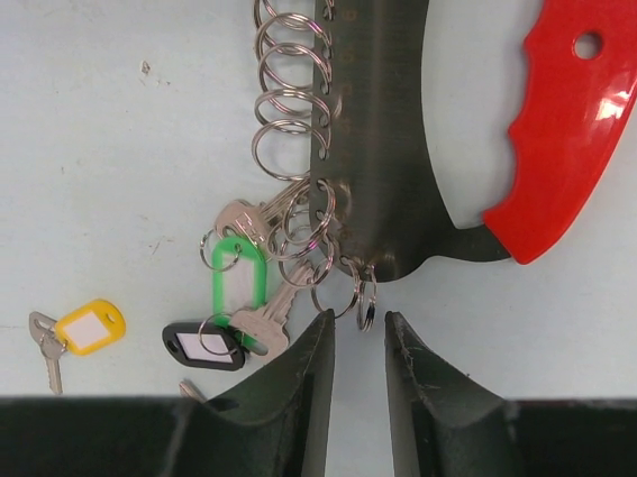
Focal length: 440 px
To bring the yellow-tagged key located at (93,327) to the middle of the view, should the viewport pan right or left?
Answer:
left
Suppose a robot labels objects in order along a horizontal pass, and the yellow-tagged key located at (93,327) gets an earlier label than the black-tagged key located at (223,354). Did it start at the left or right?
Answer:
left
